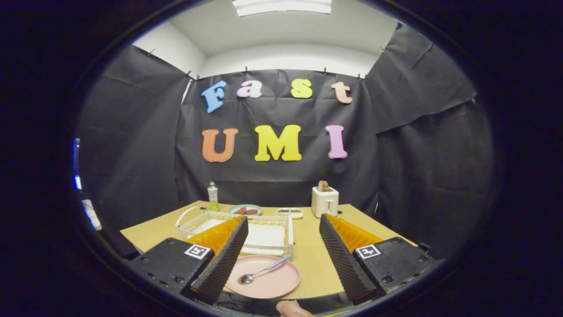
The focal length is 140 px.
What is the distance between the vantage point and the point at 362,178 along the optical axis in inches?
40.09

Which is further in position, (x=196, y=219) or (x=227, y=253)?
(x=196, y=219)

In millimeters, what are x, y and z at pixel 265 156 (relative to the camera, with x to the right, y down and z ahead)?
(-147, -51, 1033)

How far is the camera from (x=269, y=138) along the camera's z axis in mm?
1040

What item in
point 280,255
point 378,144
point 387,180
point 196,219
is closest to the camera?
point 280,255

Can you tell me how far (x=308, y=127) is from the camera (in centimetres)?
104.9

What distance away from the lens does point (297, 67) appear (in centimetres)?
111.0

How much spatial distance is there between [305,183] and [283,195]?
18.6 cm

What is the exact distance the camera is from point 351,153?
3.397ft

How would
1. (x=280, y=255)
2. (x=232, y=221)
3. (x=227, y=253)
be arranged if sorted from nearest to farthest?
1. (x=227, y=253)
2. (x=232, y=221)
3. (x=280, y=255)

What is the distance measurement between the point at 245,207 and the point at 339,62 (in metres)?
1.845

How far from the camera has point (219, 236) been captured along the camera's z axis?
0.090m

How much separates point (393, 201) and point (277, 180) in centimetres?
91.0

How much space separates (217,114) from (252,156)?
53.4cm

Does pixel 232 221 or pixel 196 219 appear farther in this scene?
pixel 196 219

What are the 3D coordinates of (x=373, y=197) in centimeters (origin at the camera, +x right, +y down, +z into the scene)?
(74.7, 34.9, 100.3)

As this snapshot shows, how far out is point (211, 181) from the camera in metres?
1.007

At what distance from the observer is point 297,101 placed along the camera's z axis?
3.473 feet

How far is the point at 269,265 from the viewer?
0.289 metres

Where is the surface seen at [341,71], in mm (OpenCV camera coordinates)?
(586, -1092, 1090)

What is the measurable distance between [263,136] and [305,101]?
0.475 meters

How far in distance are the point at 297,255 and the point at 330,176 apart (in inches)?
29.77

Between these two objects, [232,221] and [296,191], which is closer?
[232,221]
